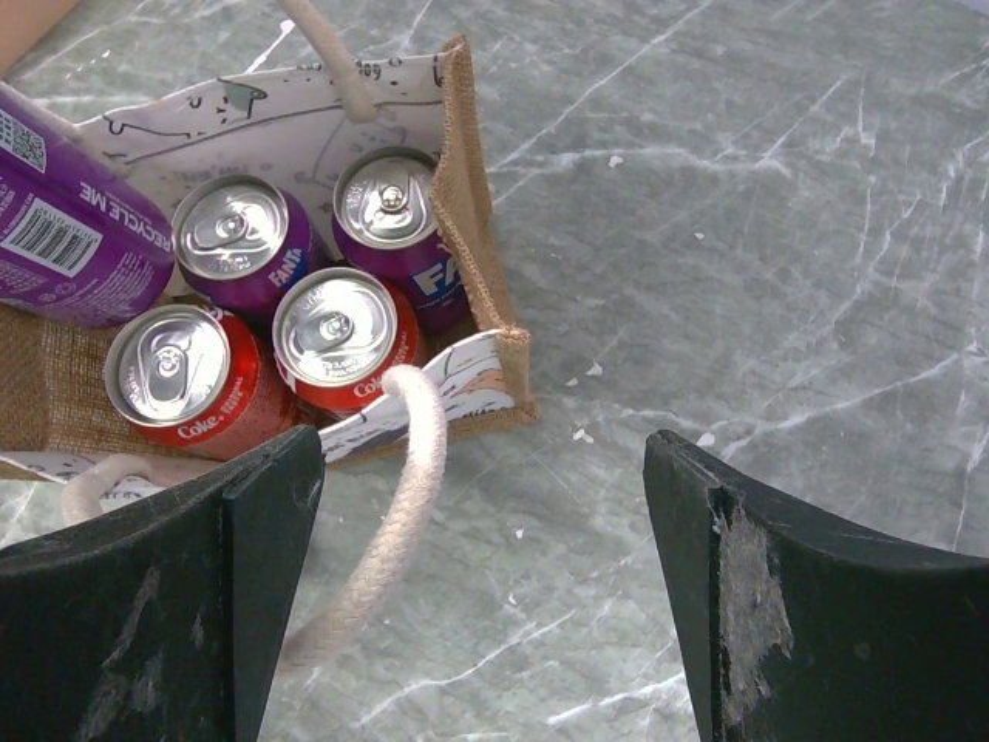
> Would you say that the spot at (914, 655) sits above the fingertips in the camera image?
no
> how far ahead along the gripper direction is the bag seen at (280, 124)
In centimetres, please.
17.0 cm
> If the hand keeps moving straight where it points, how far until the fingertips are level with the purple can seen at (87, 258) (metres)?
0.093 m
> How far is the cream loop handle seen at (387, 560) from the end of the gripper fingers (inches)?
1.5 in
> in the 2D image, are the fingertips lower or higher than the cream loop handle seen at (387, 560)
higher
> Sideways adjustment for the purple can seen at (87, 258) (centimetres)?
15.5 cm to the left
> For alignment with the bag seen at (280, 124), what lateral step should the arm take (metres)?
0.097 m to the left
